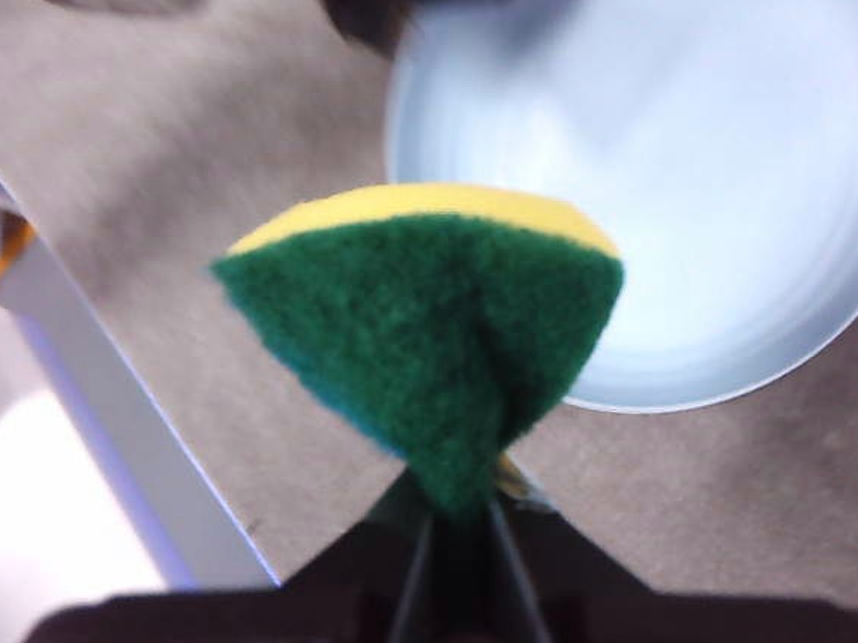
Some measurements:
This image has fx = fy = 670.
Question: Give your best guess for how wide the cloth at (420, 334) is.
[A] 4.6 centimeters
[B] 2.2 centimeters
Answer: A

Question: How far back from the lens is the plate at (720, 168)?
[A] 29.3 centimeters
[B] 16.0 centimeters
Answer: A

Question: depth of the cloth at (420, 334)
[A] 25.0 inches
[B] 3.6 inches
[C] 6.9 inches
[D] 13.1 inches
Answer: B

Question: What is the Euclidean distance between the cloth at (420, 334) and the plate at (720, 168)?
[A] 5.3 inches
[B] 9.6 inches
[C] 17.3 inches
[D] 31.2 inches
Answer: B

